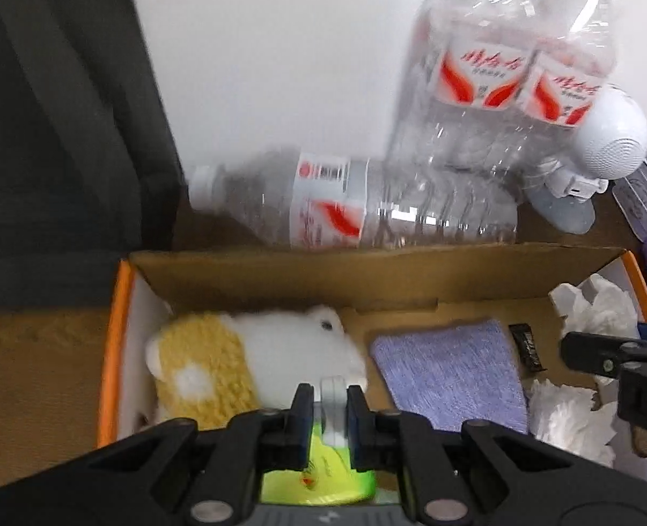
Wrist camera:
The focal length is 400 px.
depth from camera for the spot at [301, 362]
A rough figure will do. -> Approximately 20cm
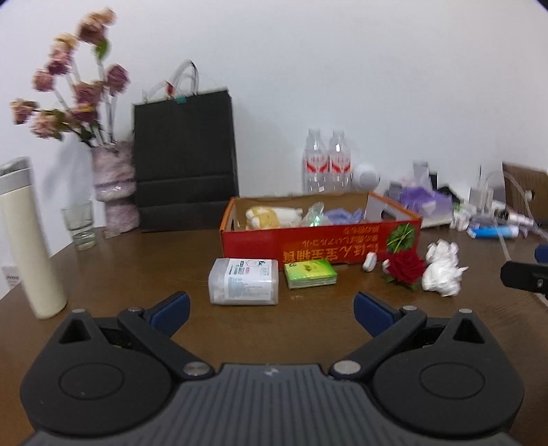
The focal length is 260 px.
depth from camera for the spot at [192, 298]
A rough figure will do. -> Approximately 32cm
